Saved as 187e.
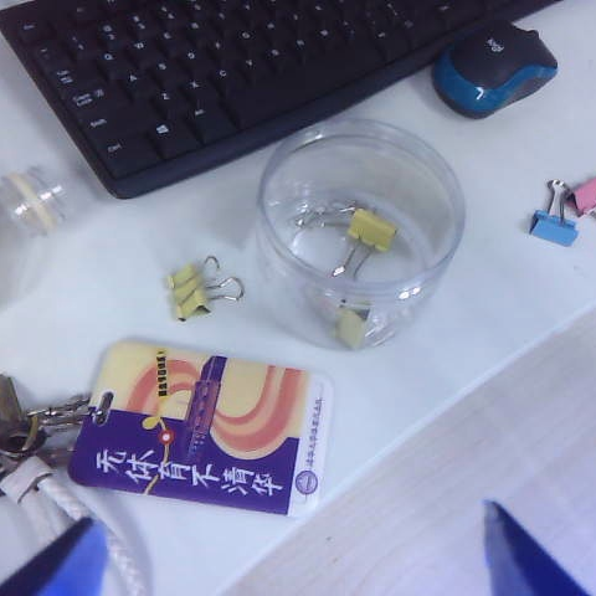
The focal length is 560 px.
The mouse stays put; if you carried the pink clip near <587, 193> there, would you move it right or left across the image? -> Left
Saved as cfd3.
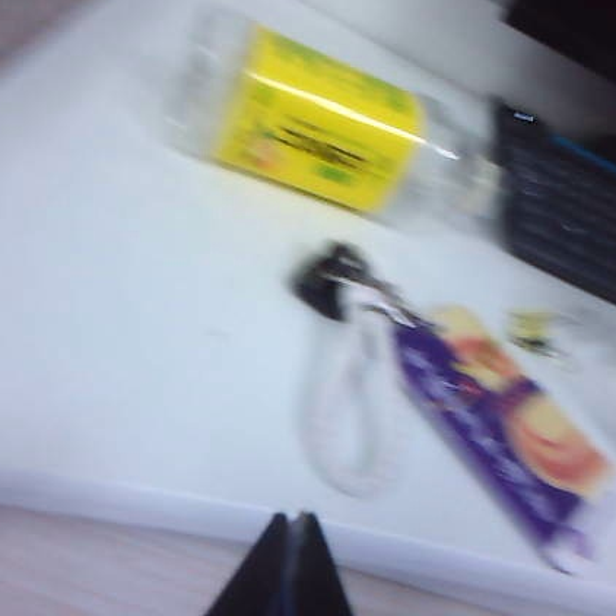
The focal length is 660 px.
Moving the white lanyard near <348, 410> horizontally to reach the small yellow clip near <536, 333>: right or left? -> Right
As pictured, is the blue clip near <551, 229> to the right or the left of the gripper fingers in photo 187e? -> Right
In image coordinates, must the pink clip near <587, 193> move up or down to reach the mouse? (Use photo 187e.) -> Up
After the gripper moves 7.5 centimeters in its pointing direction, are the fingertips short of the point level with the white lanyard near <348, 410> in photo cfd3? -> Yes
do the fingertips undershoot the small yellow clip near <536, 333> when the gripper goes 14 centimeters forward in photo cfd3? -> Yes
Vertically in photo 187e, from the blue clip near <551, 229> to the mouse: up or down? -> Up
